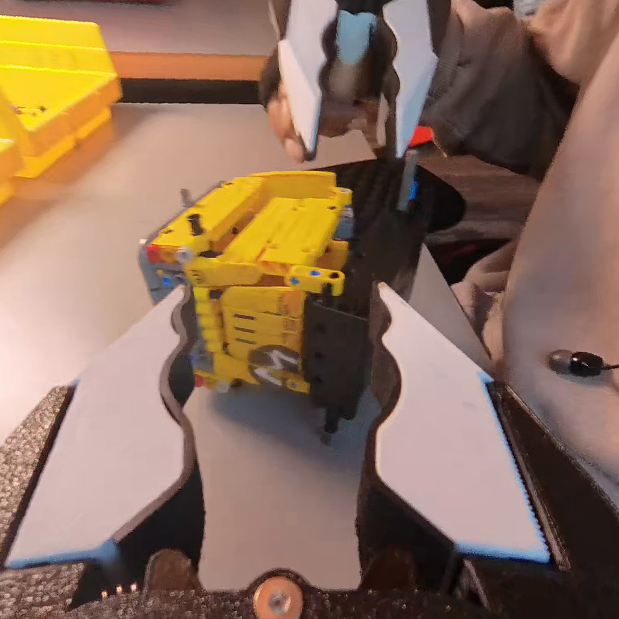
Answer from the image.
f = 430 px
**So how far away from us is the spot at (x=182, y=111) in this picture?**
60.9 centimetres.

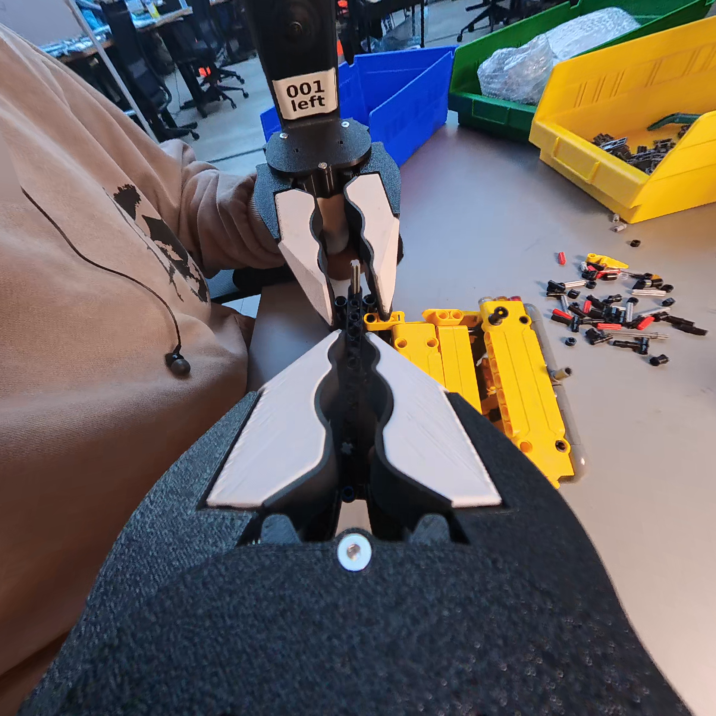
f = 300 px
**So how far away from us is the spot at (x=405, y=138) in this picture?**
47.4 centimetres.

